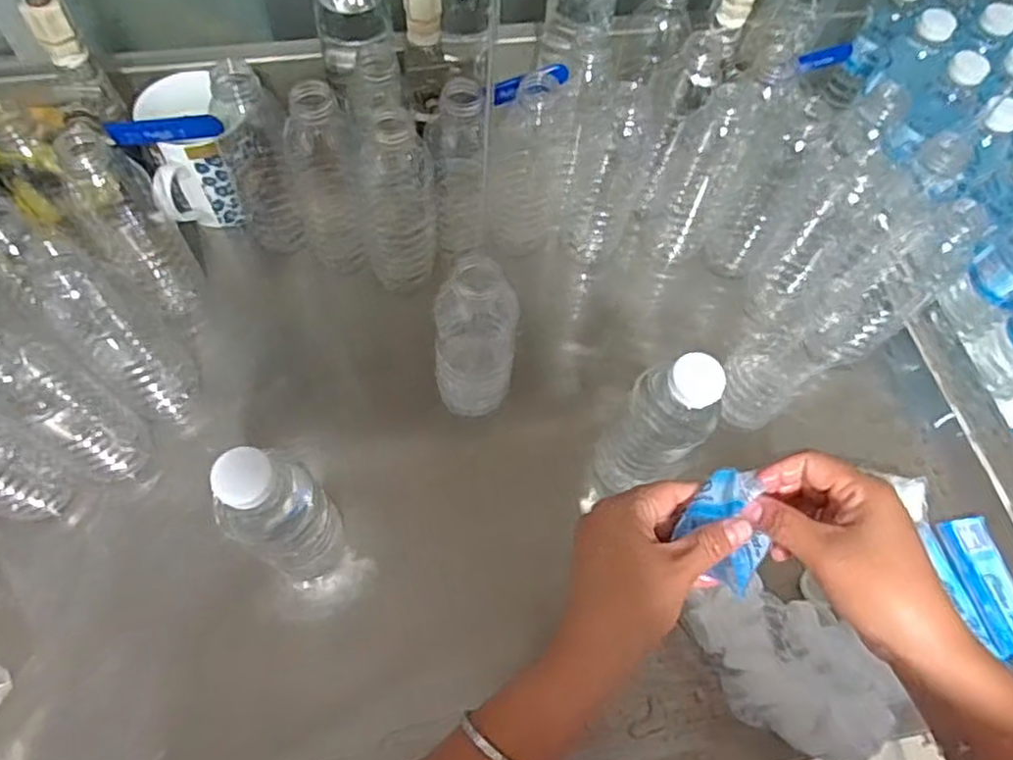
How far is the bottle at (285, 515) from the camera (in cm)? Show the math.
Edges: (213, 463), (345, 556)
Physical span ≈ 10.2 cm
Span in the image = √((345 - 213)² + (556 - 463)²) = 161 px
Focal length ≈ 680 px
Depth = focal length · physical span / span in the image = 680 · 10.2 / 161 = 43.1 cm
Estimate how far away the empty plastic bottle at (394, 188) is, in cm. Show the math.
Edges: (391, 108), (408, 291)
Physical span ≈ 14.9 cm
Span in the image = √((408 - 391)² + (291 - 108)²) = 184 px
Depth = focal length · physical span / span in the image = 680 · 14.9 / 184 = 55.1 cm
